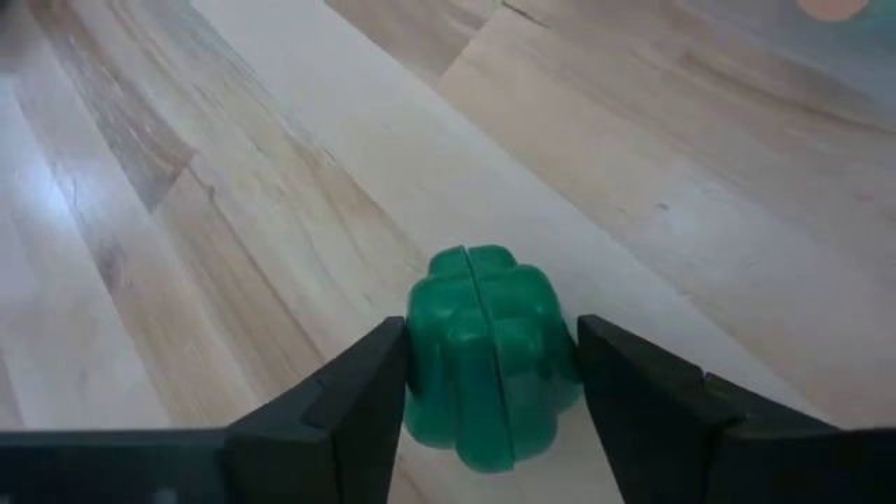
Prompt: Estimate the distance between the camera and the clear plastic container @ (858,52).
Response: 0.114 meters.

